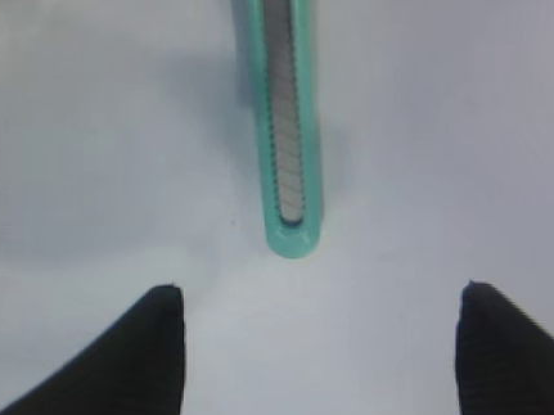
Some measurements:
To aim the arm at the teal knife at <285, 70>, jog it 9 mm to the left and 39 mm up.
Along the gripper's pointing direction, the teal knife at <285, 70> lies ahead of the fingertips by 51 mm.
